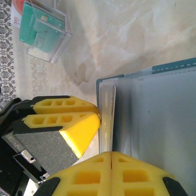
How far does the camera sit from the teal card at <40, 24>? Roughly 23.7 cm.
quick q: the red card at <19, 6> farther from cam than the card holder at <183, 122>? Yes.
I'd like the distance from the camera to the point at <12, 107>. The point at <12, 107> sits about 17.5 cm away.
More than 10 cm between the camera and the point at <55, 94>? Yes.
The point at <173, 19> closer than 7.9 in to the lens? Yes.
